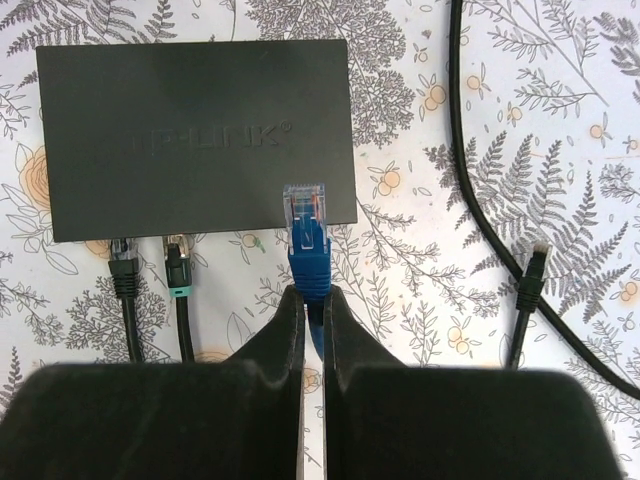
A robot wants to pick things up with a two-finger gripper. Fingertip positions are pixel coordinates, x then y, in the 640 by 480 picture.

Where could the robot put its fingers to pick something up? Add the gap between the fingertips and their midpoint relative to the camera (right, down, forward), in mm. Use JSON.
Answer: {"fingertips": [[493, 295], [541, 304]], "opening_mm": 33, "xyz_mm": [124, 35, 245]}

